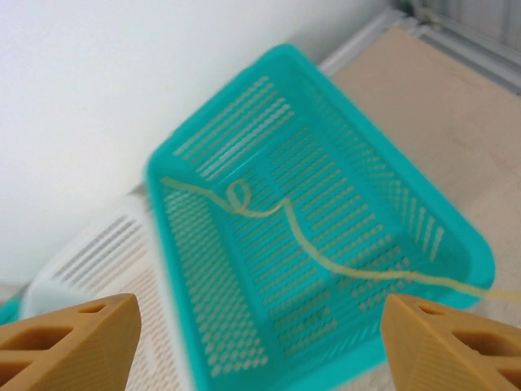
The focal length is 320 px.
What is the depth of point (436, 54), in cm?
40.4
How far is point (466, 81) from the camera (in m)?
0.371
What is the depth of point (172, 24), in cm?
43.0
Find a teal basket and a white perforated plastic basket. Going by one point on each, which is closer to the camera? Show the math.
Teal basket: at (272, 322), depth ~ 37.7 cm
White perforated plastic basket: at (111, 260), depth ~ 50.7 cm
Depths: 37.7 < 50.7
Closer: teal basket
